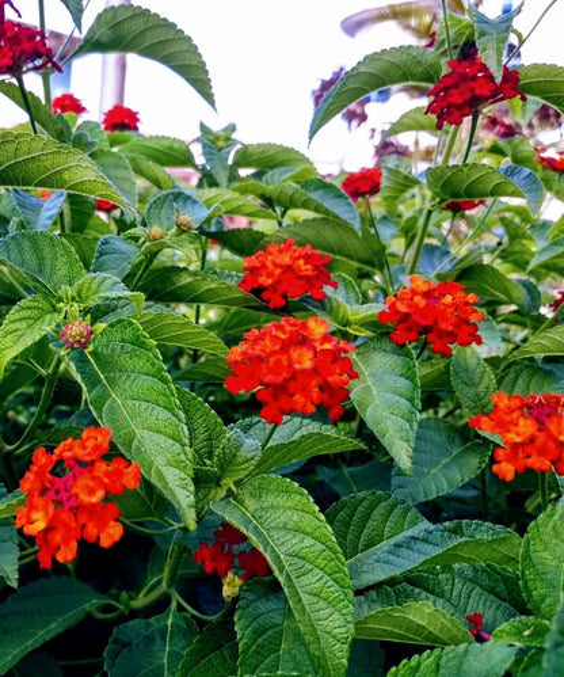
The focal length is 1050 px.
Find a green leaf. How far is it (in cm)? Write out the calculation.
Pixel: (140, 407)
Edge pixels: (102, 331), (194, 527)
Apparent size = sqrt((194 - 102)**2 + (527 - 331)**2) = 217 px
Real size ~ 5.7 cm
Depth = focal length * real size / apparent size = 1050 * 5.7 / 217 = 27.6 cm
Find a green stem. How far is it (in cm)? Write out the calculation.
Pixel: (420, 240)
Edge pixels: (410, 274), (430, 208)
Apparent size = sqrt((430 - 410)**2 + (274 - 208)**2) = 69 px
Real size ~ 3.0 cm
Depth = focal length * real size / apparent size = 1050 * 3.0 / 69 = 45.7 cm
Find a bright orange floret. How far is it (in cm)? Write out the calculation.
Pixel: (73, 495)
Edge pixels: (39, 565), (110, 432)
Apparent size = sqrt((110 - 39)**2 + (565 - 432)**2) = 151 px
Real size ~ 3.9 cm
Depth = focal length * real size / apparent size = 1050 * 3.9 / 151 = 27.1 cm
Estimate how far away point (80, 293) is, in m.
0.313
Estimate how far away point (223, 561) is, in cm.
30.4
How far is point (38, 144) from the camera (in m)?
0.317
